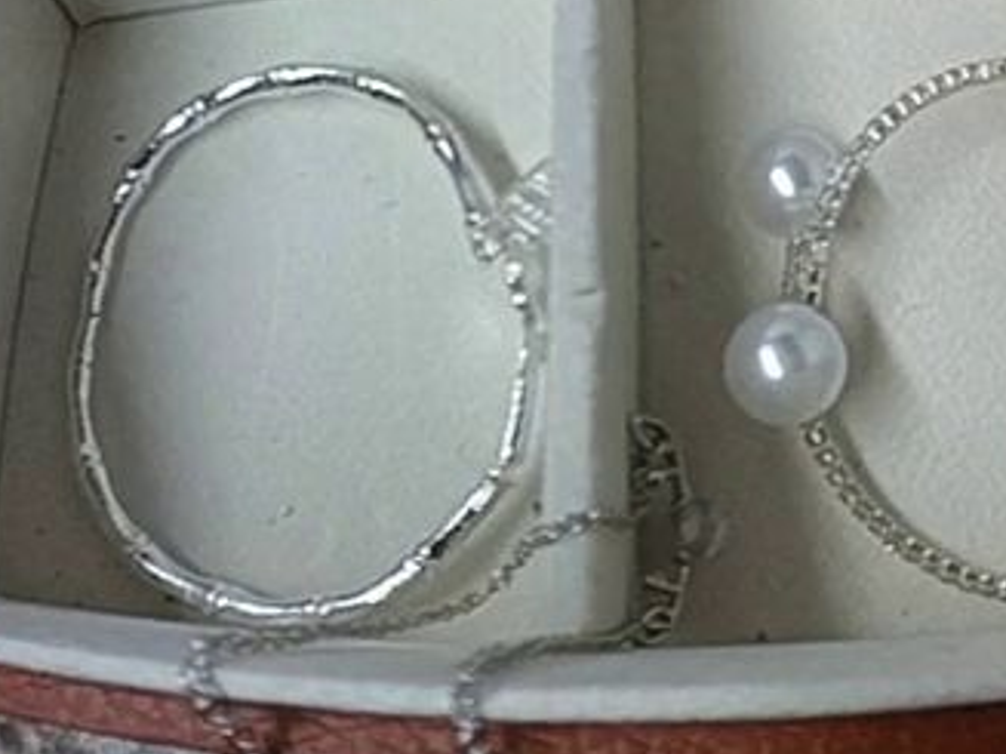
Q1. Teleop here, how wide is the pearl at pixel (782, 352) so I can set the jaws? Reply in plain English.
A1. The pearl at pixel (782, 352) measures 1.3 cm across.

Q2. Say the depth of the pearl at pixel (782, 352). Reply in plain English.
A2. The distance between the lens and the pearl at pixel (782, 352) is 10.2 cm.

